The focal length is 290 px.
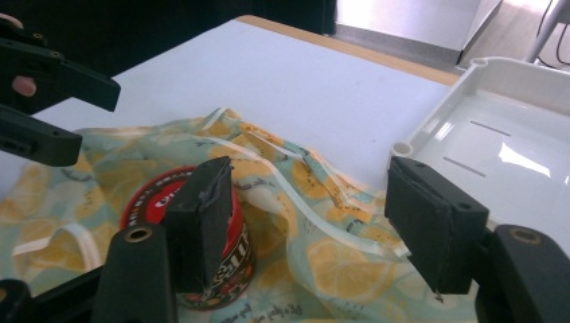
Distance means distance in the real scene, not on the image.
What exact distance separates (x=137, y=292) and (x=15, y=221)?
0.21 meters

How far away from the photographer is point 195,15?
1.23 metres

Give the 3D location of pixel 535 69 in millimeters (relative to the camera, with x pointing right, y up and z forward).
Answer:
(245, 89, 283)

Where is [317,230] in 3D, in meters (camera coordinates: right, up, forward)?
(0.019, -0.041, 0.170)

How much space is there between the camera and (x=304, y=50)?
0.42 m

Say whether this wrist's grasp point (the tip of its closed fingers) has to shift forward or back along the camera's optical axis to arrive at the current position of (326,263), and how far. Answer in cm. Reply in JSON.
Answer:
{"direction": "forward", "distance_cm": 4.9}

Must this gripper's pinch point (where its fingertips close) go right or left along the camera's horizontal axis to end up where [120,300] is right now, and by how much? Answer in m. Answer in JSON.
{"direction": "left", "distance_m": 0.037}

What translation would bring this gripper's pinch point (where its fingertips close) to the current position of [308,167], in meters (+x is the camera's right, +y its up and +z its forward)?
(0.010, 0.001, 0.119)

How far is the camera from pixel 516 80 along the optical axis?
29.6 centimetres

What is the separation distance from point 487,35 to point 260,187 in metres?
2.02

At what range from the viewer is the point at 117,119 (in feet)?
1.13

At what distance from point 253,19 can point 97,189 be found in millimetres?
434

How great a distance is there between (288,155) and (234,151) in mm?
55

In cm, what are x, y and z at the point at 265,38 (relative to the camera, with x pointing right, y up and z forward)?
(-3.0, 19.3, 45.8)

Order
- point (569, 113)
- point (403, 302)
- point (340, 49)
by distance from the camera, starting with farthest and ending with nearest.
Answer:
1. point (340, 49)
2. point (569, 113)
3. point (403, 302)

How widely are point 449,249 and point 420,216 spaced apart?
0.01 meters

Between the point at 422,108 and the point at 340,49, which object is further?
the point at 340,49

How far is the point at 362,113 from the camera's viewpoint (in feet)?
1.04

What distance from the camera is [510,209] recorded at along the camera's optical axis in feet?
0.73

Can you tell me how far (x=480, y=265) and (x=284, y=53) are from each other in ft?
1.30

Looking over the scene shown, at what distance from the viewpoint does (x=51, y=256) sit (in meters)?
0.18

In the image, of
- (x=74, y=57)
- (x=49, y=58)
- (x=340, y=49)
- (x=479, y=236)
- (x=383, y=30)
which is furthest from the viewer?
(x=383, y=30)

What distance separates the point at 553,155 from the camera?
254mm

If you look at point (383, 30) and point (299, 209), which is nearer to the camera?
point (299, 209)

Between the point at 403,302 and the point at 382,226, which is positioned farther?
the point at 382,226

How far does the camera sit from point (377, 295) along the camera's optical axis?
155mm

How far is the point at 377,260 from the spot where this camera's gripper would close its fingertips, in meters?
0.08
